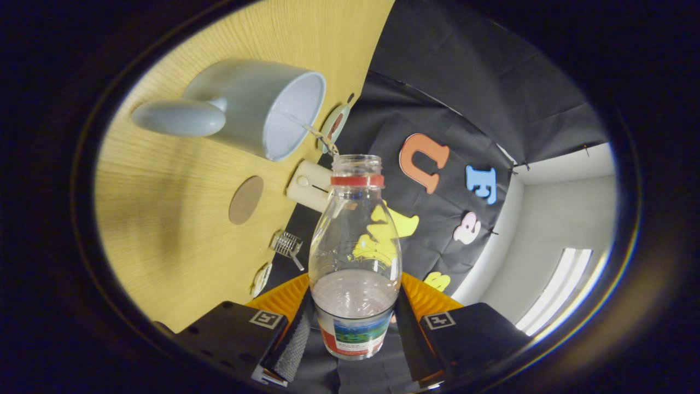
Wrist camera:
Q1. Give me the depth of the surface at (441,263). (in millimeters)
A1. about 1081 millimeters

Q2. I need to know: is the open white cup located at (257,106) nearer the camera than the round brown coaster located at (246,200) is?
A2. yes

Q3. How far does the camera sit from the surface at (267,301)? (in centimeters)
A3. about 8.3 centimeters

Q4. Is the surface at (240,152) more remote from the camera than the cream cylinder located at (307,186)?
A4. no

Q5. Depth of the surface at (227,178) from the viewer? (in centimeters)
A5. about 20.4 centimeters

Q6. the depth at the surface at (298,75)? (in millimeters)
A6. about 72 millimeters

